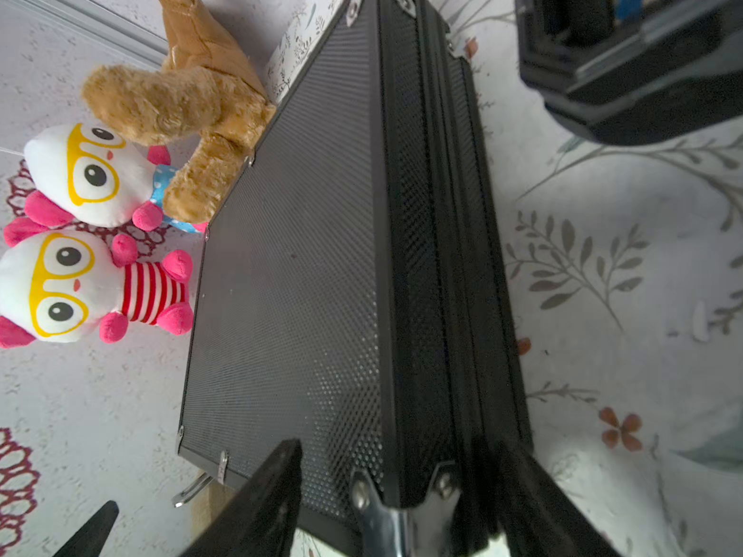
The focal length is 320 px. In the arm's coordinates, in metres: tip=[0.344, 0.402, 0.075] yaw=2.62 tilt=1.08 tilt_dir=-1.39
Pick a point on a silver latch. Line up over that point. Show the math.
Silver latch: at (404, 535)
Where the gripper would land: (401, 461)
Error right in the picture ~ 0.012 m
Error up in the picture ~ -0.011 m
Picture right, in the arm's axes = (cos(yaw), sin(yaw)) = (cos(2.62), sin(2.62)) = (-0.867, 0.498)
Picture up, in the arm's axes = (-sin(yaw), cos(yaw)) = (-0.498, -0.867)
Move = error right * picture right + error up * picture up = 0.012 * (-0.867, 0.498) + (-0.011) * (-0.498, -0.867) = (-0.005, 0.016) m
Goal = tip + move = (0.344, 0.402) + (-0.005, 0.016) = (0.339, 0.418) m
Distance to move = sqrt((-0.005)**2 + 0.016**2) = 0.017 m
Lined up to begin with (within 0.02 m)? 0.017 < 0.02, so yes
